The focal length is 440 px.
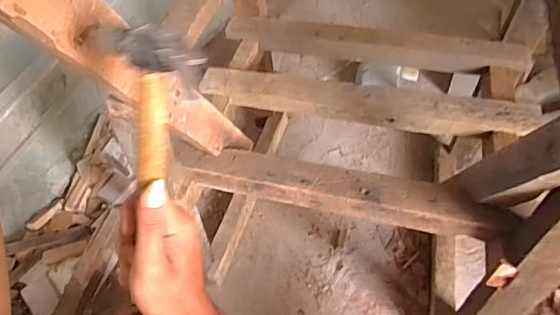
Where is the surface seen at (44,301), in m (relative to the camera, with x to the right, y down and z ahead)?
(-0.510, 0.313, 0.904)

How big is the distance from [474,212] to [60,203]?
2.988ft

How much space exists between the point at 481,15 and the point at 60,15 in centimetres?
139.6

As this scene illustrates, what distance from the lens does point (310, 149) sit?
1175 mm

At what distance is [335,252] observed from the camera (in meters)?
0.98

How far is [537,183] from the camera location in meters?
0.47

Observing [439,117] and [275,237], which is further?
[275,237]

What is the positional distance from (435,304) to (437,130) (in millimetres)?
359

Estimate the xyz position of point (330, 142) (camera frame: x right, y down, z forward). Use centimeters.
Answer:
(13.3, -4.0, 118.0)

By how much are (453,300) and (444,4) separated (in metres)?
1.06

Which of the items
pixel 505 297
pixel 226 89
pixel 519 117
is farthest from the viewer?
pixel 226 89

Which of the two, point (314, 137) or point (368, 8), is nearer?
point (314, 137)

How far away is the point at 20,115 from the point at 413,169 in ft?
3.29

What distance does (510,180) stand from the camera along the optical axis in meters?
0.52

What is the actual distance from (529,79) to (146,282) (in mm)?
1215

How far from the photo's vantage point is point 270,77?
2.670 feet

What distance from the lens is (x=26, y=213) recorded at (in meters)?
1.00

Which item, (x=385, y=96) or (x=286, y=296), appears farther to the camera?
(x=286, y=296)

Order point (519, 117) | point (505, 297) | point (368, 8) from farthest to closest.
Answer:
point (368, 8)
point (519, 117)
point (505, 297)

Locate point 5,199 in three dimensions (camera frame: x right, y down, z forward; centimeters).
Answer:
(-64.5, 10.0, 97.1)

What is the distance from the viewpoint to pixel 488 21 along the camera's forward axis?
138.0 cm

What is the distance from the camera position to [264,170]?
0.67 m

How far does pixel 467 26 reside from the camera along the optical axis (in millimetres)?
1391
